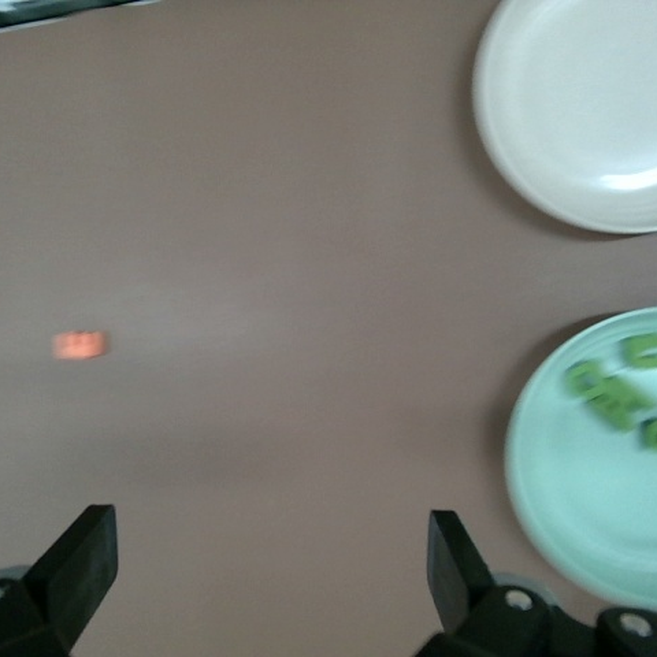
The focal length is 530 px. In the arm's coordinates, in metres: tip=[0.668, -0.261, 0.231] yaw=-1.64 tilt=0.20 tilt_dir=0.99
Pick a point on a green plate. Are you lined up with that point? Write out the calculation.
Green plate: at (631, 520)
Going straight down, the gripper lands at: (348, 418)
Offset right in the picture ≈ 0.194 m
Offset up in the picture ≈ -0.068 m
Picture right, in the arm's axes = (cos(yaw), sin(yaw)) = (cos(-1.64), sin(-1.64)) = (-0.069, -0.998)
Picture up, in the arm's axes = (-sin(yaw), cos(yaw)) = (0.998, -0.069)
Move = offset right × picture right + offset up × picture up = 0.194 × (-0.069, -0.998) + (-0.068) × (0.998, -0.069) = (-0.081, -0.189) m
New position = tip + move = (0.668, -0.261) + (-0.081, -0.189) = (0.587, -0.450) m
Length of the move = √((-0.081)² + (-0.189)²) = 0.206 m
Lined up (within 0.02 m)? 0.206 ≥ 0.02, so no
